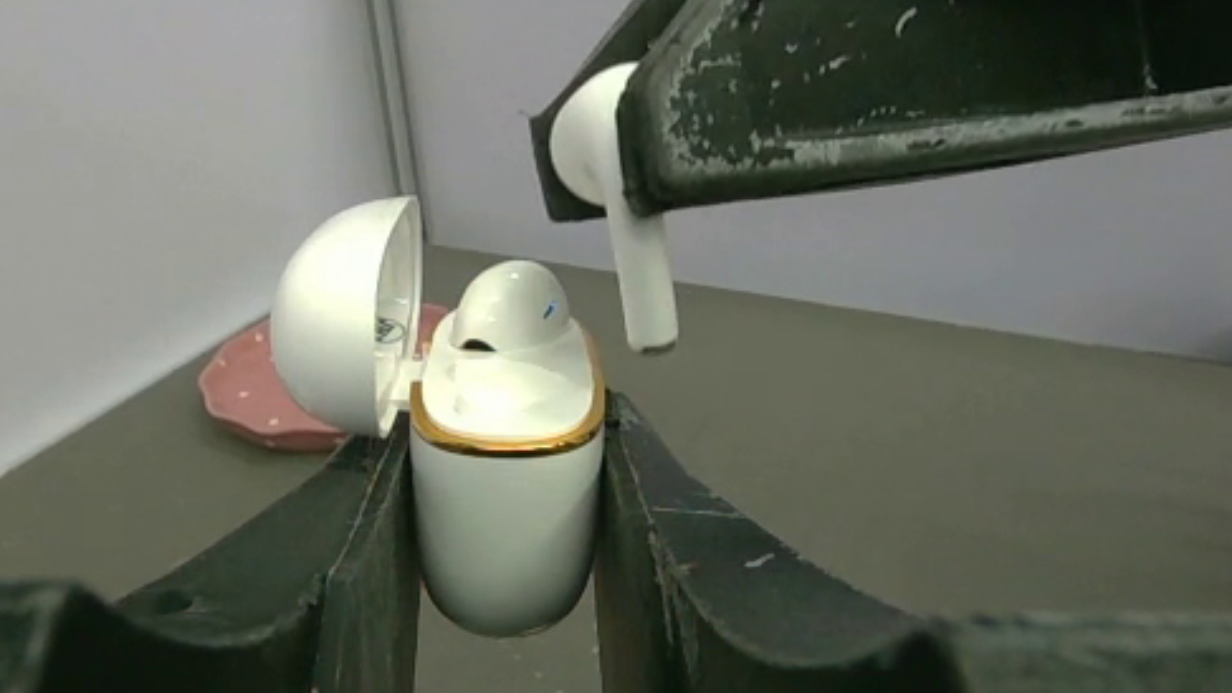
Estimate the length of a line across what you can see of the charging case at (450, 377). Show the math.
Real size: about 5.1 cm
Endpoints: (339, 216), (588, 576)
Size in the image = sqrt((588 - 339)^2 + (576 - 216)^2) = 438 px
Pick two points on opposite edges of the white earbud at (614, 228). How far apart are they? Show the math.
Real size: about 3.0 cm
Endpoints: (588, 80), (636, 349)
Size in the image = sqrt((636 - 588)^2 + (349 - 80)^2) = 273 px
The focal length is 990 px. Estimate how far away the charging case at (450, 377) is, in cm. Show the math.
Distance = focal length * real size / size in the image = 990 * 5.1 / 438 = 11.5 cm
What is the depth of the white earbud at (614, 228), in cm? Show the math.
Distance = focal length * real size / size in the image = 990 * 3.0 / 273 = 10.9 cm
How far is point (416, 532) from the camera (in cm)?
11.5
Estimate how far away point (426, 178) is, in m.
1.025
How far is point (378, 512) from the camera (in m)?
0.097
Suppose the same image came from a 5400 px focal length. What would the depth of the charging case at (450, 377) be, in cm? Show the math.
Distance = focal length * real size / size in the image = 5400 * 5.1 / 438 = 62.9 cm
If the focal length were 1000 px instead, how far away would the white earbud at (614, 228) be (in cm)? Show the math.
Distance = focal length * real size / size in the image = 1000 * 3.0 / 273 = 11.0 cm
